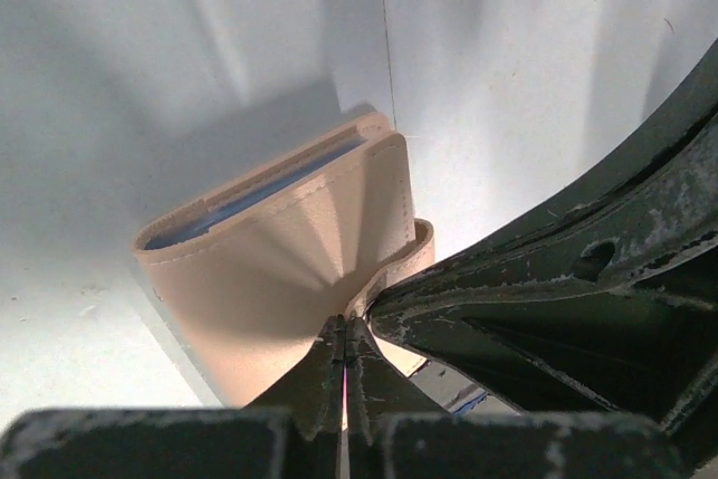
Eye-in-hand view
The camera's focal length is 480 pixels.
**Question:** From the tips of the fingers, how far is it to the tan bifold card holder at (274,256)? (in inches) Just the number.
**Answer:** 1.5

